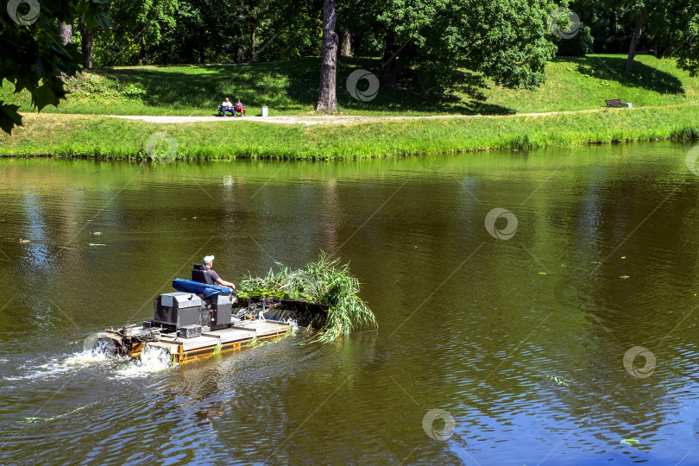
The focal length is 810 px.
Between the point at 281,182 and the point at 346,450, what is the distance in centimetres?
2531

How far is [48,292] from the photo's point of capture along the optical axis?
19109 mm

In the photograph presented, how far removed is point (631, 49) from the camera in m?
69.1

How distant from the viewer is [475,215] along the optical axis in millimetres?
28797

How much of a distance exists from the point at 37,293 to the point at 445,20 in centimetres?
3967

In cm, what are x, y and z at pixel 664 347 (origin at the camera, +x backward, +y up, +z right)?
(-1558, -219, 602)

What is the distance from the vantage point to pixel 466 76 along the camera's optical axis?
6125 centimetres

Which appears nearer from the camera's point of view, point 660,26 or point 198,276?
point 198,276

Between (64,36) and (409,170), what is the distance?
25814 mm

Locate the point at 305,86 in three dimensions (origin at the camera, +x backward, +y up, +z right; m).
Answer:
(-57.81, 10.40, -3.16)

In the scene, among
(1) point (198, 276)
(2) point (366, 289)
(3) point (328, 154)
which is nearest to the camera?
(1) point (198, 276)

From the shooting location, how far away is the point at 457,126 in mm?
49406

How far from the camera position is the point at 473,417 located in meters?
12.6

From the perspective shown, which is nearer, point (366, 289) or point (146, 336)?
point (146, 336)

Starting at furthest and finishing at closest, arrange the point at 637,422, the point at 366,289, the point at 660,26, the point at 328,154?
1. the point at 660,26
2. the point at 328,154
3. the point at 366,289
4. the point at 637,422

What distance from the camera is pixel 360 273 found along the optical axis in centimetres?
2103

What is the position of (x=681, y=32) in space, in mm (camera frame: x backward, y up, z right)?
(-64250, 15849, 26210)

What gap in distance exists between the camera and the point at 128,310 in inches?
693

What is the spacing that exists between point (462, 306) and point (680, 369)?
509 centimetres

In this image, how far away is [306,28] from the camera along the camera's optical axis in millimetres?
71312

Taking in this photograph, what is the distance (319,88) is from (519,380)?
40.4 metres

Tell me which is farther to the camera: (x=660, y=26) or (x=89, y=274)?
(x=660, y=26)

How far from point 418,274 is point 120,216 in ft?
40.7
